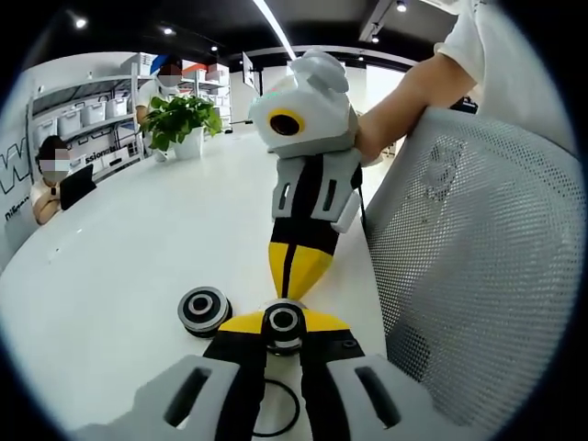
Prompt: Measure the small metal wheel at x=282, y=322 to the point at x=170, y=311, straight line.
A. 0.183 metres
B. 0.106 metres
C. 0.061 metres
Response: B.

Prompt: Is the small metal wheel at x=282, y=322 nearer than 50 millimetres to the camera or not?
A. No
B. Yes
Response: A.

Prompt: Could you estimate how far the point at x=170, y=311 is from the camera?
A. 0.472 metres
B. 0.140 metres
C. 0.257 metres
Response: B.

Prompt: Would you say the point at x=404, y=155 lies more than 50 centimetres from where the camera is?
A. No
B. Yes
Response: A.

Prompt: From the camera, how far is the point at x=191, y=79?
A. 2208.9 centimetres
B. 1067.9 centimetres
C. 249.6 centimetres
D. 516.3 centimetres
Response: C.

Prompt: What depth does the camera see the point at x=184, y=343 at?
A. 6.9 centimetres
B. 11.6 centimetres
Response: B.

